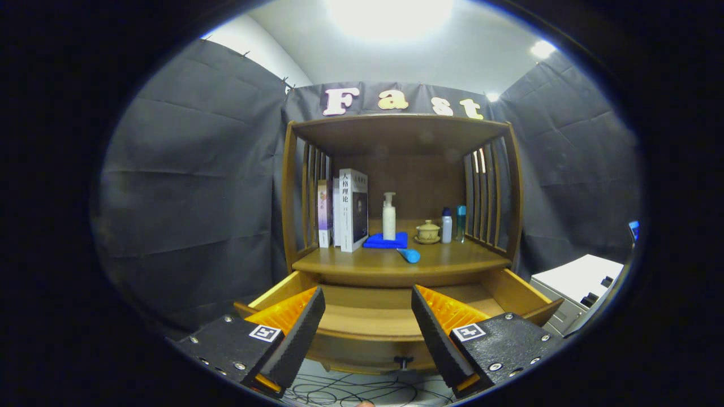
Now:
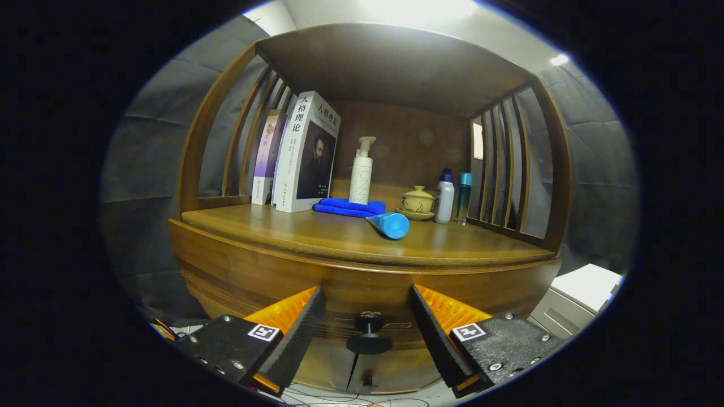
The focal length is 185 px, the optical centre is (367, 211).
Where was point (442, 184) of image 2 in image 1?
[443, 218]
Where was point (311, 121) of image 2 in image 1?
[353, 192]
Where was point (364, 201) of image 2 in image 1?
[393, 237]
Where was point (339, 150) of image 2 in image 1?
[370, 199]
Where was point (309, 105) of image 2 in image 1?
[349, 181]
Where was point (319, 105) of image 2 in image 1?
[355, 177]
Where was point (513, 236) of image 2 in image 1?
[491, 249]
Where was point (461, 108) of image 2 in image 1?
[456, 152]
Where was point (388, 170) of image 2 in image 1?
[407, 205]
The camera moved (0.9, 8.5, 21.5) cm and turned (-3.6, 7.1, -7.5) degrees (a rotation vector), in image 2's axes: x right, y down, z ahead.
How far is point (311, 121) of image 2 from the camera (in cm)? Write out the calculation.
Match in image 1: (353, 192)
Lens distortion: too large to triangulate
Depth ≈ 29.2 cm
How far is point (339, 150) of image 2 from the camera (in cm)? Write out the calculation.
Match in image 1: (370, 199)
Lens distortion: too large to triangulate
Depth ≈ 48.5 cm
